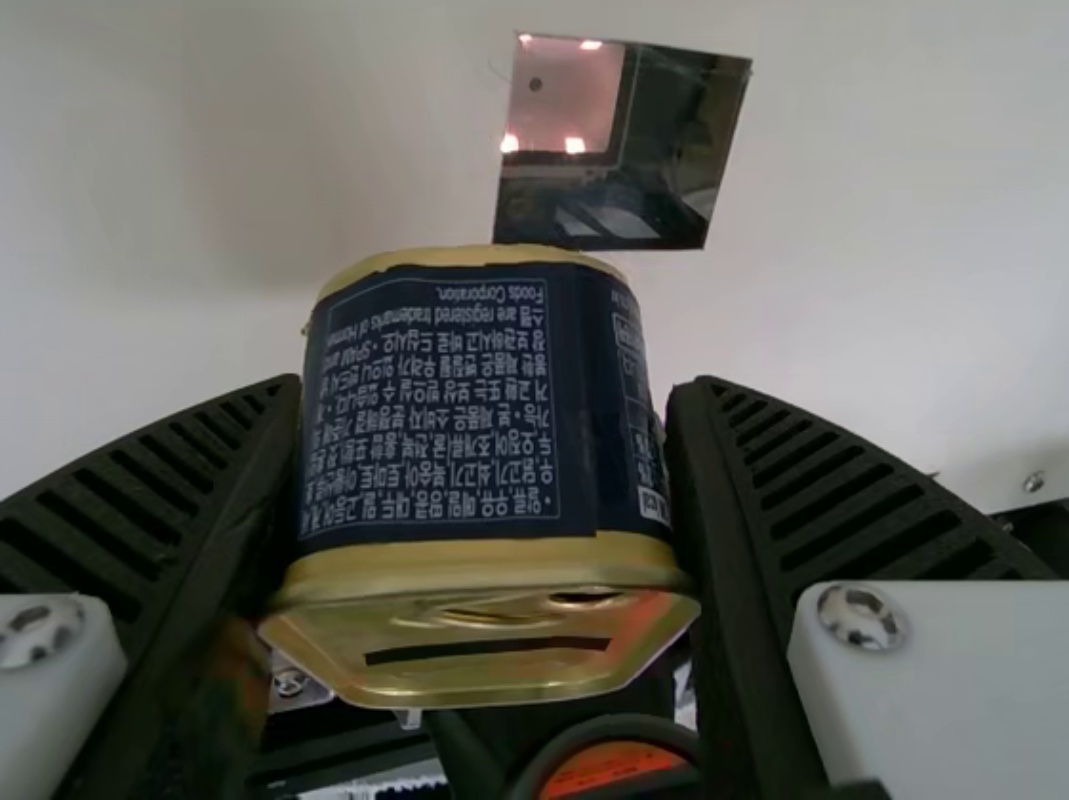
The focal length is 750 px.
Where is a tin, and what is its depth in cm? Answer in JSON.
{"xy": [475, 402], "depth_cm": 9.7}
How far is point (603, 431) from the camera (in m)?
0.098
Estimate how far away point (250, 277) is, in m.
0.190
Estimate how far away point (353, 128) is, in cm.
17.9
